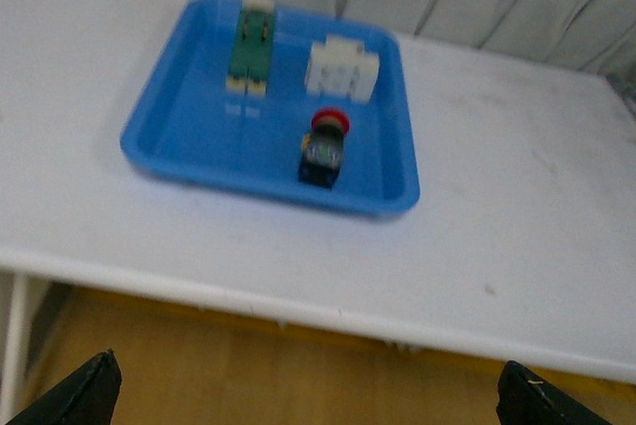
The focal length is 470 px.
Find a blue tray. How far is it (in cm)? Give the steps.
Position in the image: (189, 133)
Opposite edges: (149, 76), (410, 126)
Apparent span = √((410 − 149)² + (126 − 76)²) = 266 px
True span ≈ 25.9 cm
Distance from the camera = focal length × true span ÷ apparent span = 470 × 25.9 ÷ 266 = 45.8 cm
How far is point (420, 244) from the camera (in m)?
0.416
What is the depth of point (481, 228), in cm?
44.0
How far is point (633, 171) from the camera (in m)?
0.537
